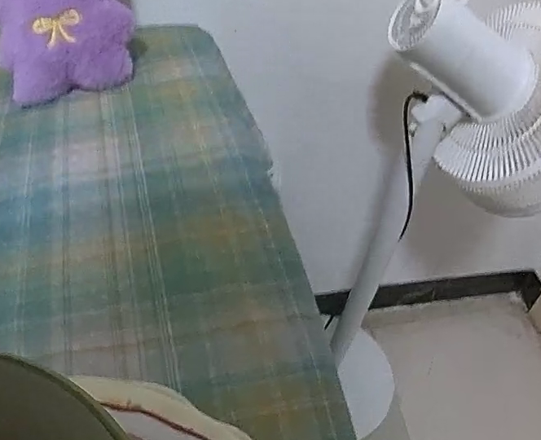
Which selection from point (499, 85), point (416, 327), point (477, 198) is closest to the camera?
point (499, 85)

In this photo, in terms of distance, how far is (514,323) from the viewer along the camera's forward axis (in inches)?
47.34

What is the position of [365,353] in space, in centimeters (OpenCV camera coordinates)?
(21.0, 27.3, 104.7)

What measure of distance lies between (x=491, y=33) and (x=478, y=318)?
2.888ft

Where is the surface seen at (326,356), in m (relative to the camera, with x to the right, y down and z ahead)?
(0.032, 0.072, 0.266)

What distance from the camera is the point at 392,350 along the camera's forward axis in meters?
1.111

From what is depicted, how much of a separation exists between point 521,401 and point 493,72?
0.860 meters

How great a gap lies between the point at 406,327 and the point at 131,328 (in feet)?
3.265

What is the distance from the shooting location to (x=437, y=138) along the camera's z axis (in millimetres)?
596

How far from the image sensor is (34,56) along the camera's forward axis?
0.416 m

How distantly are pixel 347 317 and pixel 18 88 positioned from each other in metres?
0.645

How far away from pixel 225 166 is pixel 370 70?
41.9cm

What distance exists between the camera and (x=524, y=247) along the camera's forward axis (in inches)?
44.62

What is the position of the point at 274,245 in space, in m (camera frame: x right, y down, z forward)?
(0.002, 0.016, 0.321)

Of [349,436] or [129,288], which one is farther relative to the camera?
[129,288]

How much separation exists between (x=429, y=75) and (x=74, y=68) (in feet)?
1.200

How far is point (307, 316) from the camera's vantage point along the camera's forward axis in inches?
11.19

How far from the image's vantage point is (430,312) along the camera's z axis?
119.9 cm

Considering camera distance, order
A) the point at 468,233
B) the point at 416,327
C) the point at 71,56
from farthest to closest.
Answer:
1. the point at 416,327
2. the point at 468,233
3. the point at 71,56

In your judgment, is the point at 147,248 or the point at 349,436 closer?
the point at 349,436

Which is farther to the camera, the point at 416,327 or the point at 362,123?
the point at 416,327

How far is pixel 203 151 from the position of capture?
38.9cm

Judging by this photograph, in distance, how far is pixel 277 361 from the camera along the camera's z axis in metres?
0.261
